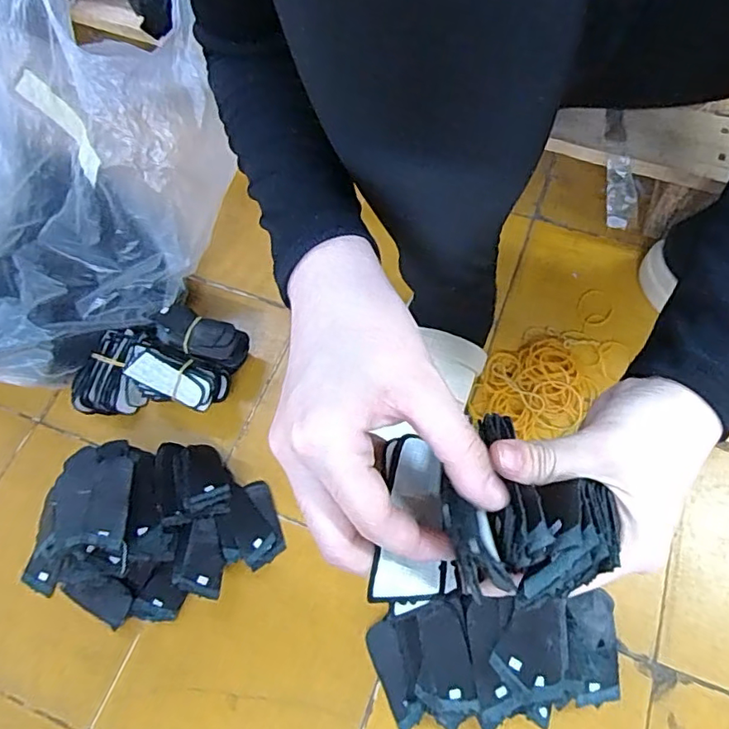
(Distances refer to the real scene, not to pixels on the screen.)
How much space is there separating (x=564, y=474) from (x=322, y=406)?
0.108 m

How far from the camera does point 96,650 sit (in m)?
0.491

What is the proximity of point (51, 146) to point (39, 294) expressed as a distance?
135mm

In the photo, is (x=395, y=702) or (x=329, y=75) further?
(x=395, y=702)

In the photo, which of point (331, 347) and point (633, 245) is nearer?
point (331, 347)

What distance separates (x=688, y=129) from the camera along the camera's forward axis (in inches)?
20.14

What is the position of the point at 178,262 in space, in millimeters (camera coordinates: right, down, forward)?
(-180, -104, 558)

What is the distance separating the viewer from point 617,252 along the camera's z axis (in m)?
0.583

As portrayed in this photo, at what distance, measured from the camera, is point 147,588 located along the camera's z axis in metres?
0.490

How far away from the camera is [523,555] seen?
218 millimetres

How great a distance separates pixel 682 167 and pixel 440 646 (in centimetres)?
47.8

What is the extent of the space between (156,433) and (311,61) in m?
0.405

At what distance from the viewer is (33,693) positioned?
18.92 inches

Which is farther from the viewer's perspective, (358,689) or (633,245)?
(633,245)

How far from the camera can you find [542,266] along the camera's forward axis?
58.3cm

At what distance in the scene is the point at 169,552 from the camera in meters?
0.502

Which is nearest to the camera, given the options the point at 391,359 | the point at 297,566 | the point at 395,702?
the point at 391,359

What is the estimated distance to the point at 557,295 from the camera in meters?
0.570

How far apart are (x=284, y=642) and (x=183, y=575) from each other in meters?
0.098

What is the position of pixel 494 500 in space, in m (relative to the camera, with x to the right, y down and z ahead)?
(0.052, 0.052, 0.216)

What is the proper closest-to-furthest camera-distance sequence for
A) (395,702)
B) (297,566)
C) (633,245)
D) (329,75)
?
(329,75), (395,702), (297,566), (633,245)

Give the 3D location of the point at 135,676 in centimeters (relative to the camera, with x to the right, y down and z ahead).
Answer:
(-18.1, 24.9, 47.9)

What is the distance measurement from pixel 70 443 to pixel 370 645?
346 millimetres
